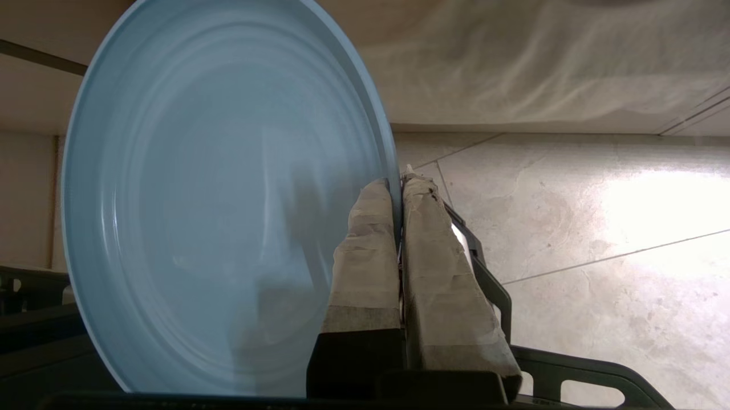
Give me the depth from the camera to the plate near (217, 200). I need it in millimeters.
196 mm, roughly.

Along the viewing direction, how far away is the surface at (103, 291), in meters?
Around 0.200 m.

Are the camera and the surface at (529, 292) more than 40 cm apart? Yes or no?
Yes.

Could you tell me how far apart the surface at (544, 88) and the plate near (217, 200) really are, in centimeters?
My estimate is 40.6 cm.

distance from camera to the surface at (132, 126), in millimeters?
Somewhere near 198 mm.

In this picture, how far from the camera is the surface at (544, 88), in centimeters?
44.0 cm, roughly.

